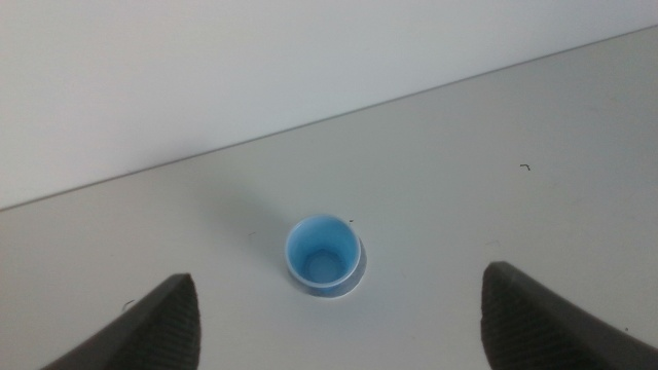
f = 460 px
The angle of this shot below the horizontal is 63 deg.
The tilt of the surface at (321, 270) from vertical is 86 deg.
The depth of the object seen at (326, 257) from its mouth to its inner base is 7.2cm.
